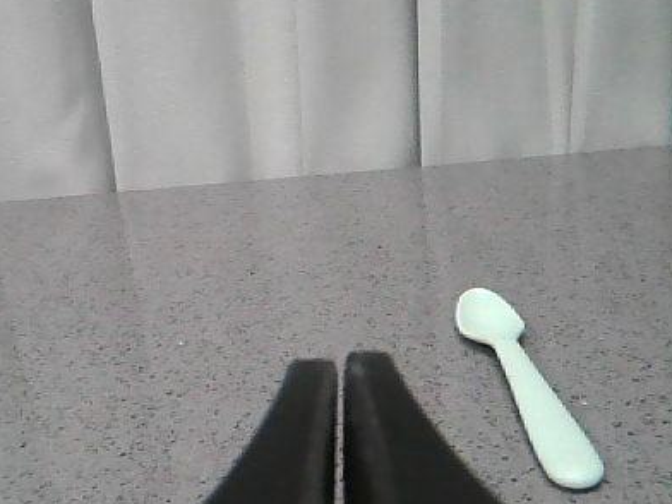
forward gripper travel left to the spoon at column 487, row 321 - 10.6 inches
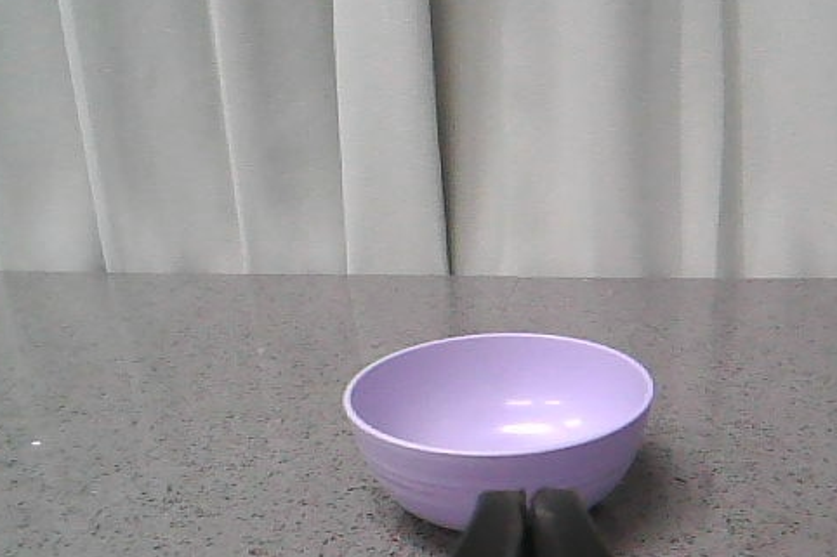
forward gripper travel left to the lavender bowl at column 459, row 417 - 10.9 inches
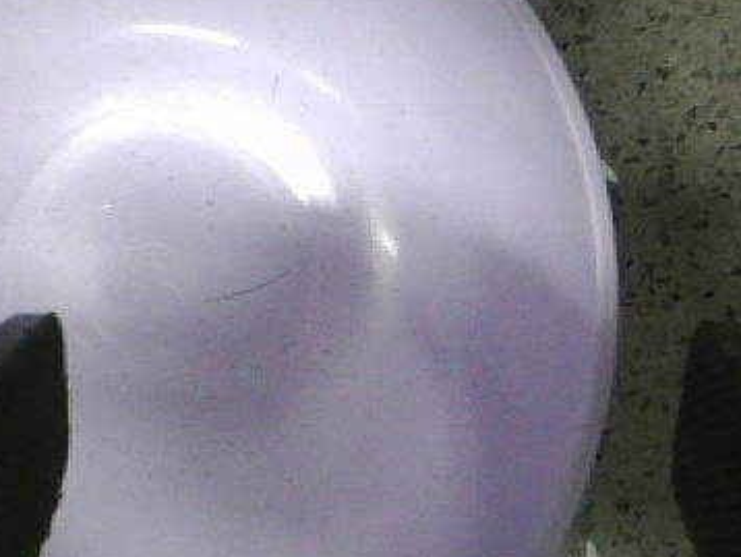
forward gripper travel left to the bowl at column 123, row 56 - 2.7 inches
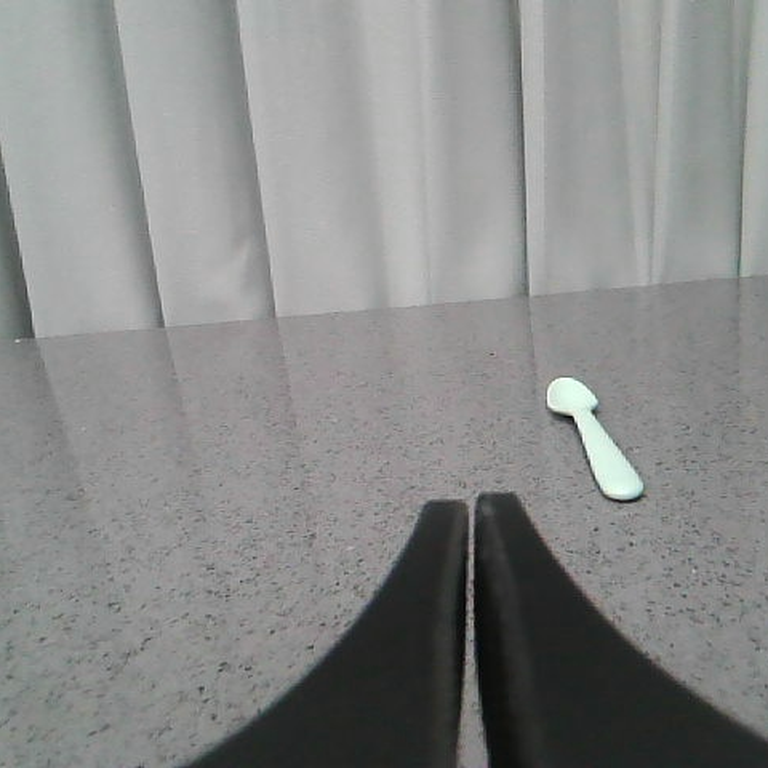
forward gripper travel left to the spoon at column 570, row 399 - 14.5 inches
